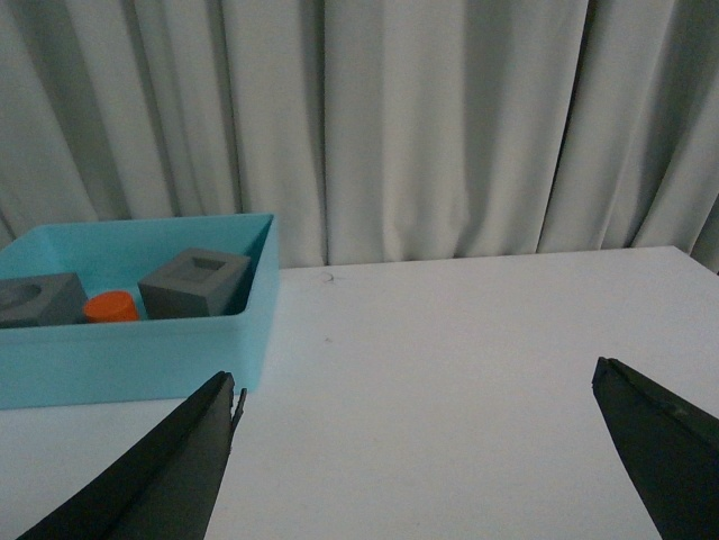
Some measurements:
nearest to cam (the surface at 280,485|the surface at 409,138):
the surface at 280,485
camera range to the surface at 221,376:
96 mm
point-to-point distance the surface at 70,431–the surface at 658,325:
666 mm
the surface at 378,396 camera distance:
461 mm
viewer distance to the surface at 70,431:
427 mm
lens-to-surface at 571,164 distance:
609 mm
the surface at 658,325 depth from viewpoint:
548 mm
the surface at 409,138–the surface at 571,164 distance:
227 mm
